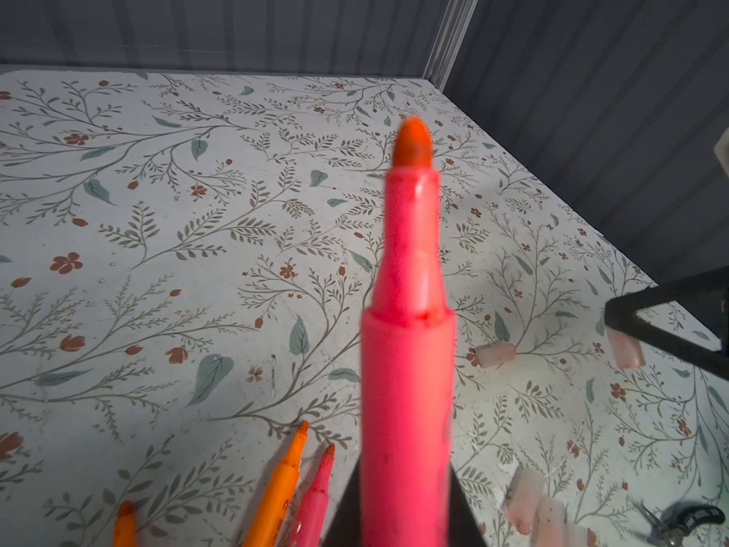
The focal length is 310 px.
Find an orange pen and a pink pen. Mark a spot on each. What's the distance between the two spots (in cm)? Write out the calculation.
Orange pen: pixel (268, 509), depth ≈ 6.8 cm
Pink pen: pixel (408, 329), depth ≈ 5.1 cm
Gap in the image plane ≈ 4.9 cm
Depth gap = 6.8 - 5.1 = 1.7 cm
Straight-line distance = √(gap in the image plane² + depth gap²) = √(4.9² + 1.7²) = 5.2 cm
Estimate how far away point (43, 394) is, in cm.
17.2
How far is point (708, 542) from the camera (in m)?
0.257
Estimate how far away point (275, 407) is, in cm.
20.7
